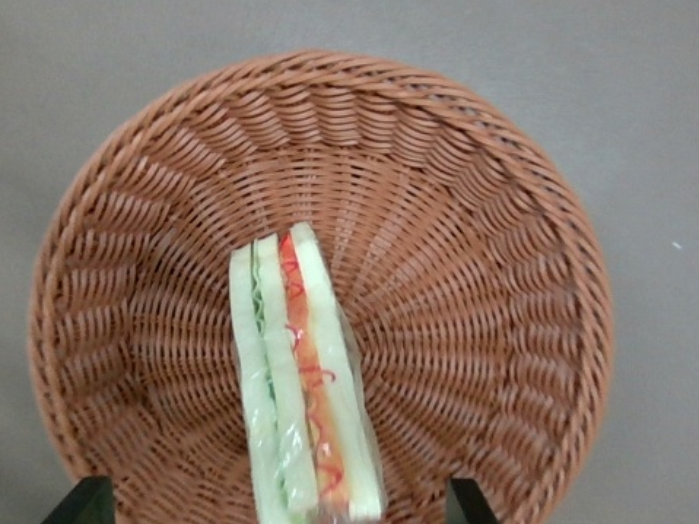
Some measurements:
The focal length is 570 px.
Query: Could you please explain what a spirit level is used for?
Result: A spirit level is used to check whether a surface is perfectly horizontal or vertical.
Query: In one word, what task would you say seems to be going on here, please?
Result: Handling
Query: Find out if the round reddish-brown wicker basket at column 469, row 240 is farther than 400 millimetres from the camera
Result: no
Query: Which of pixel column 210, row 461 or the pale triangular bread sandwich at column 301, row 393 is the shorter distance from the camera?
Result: the pale triangular bread sandwich at column 301, row 393
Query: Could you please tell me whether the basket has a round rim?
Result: Yes, the basket has a round rim.
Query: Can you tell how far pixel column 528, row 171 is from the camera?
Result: 270 millimetres
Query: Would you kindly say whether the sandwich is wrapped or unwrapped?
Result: The sandwich is wrapped in clear plastic.
